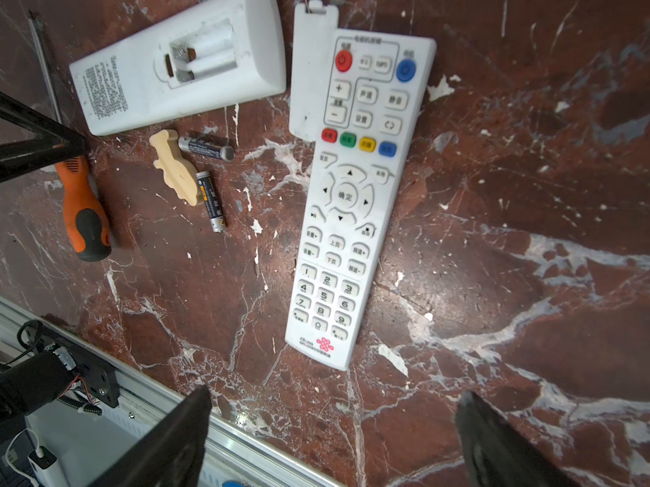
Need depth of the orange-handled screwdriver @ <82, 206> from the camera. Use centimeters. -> About 25.9 cm.
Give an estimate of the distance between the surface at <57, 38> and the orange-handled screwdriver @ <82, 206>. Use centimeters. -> About 13.0 cm.
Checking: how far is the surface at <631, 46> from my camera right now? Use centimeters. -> About 10.6 cm.
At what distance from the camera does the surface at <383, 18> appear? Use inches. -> About 5.4 in.
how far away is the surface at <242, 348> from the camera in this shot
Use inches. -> About 10.0 in.
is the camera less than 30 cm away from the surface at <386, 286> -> Yep.
